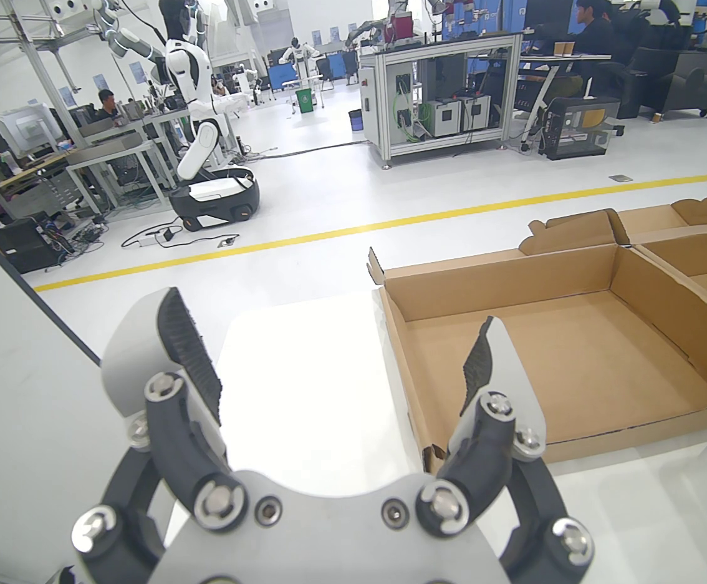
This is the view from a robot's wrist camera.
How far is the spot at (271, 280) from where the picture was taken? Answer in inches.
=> 69.1 in
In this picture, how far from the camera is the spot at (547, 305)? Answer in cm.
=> 40.9 cm
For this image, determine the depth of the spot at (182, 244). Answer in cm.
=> 228.3 cm
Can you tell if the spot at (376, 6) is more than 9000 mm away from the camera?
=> No
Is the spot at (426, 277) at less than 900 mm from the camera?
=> Yes
